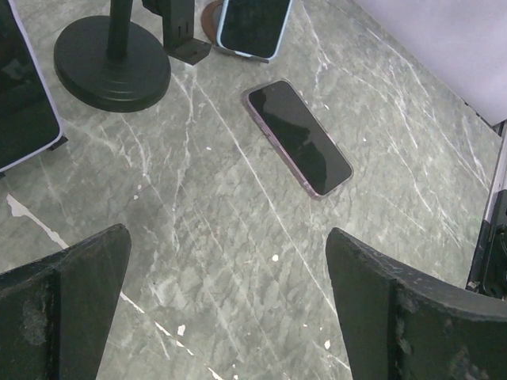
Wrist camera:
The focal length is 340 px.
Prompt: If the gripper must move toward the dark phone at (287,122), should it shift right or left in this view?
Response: right

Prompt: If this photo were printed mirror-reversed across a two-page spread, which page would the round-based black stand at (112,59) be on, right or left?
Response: right

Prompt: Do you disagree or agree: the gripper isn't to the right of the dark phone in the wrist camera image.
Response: agree

